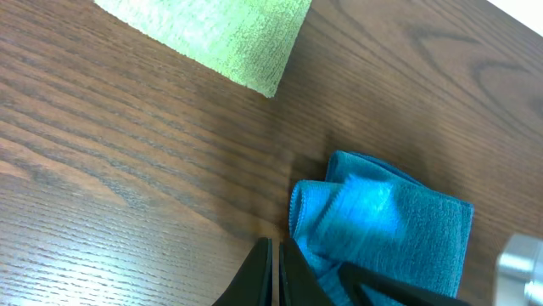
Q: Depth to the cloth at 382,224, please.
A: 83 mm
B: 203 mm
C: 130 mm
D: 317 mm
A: B
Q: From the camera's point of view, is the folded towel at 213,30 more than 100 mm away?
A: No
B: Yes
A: B
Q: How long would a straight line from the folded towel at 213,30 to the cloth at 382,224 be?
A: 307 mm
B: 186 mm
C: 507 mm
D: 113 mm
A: B
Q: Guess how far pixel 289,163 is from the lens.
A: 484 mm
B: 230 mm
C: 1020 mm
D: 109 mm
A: B
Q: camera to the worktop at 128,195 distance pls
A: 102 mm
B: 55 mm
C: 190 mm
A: C
